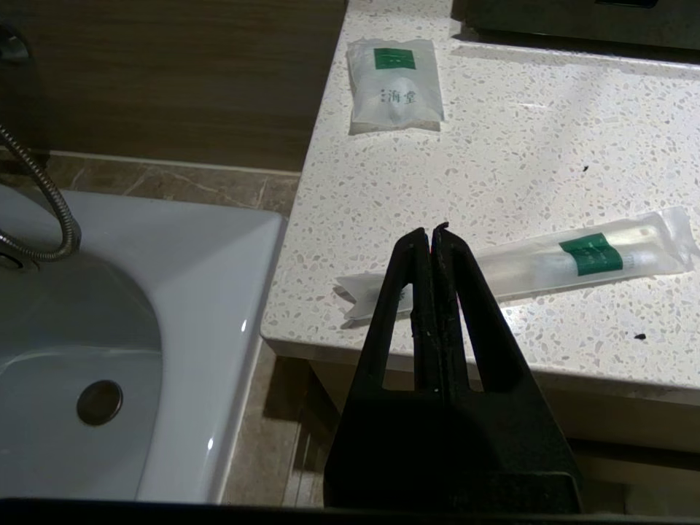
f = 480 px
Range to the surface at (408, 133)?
~33.2 cm.
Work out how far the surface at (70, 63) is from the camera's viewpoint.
~54.6 cm.
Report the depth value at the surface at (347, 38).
~38.3 cm.
